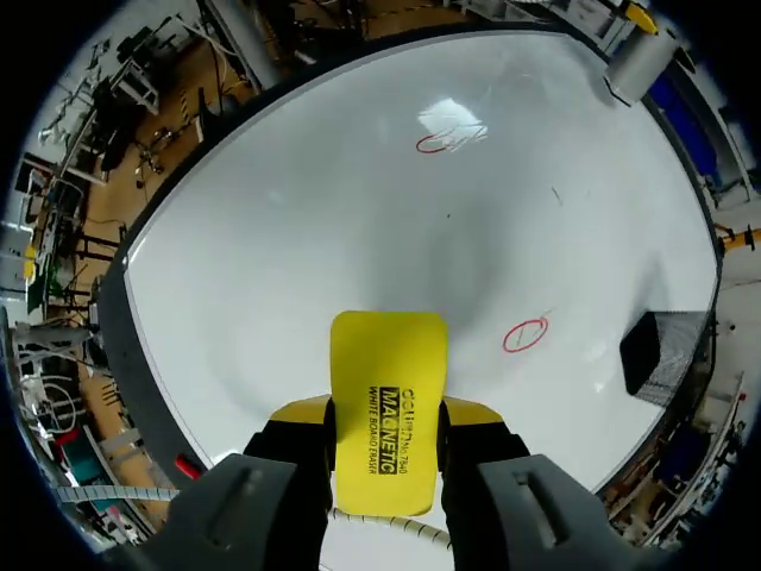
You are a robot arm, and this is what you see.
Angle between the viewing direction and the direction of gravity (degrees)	6
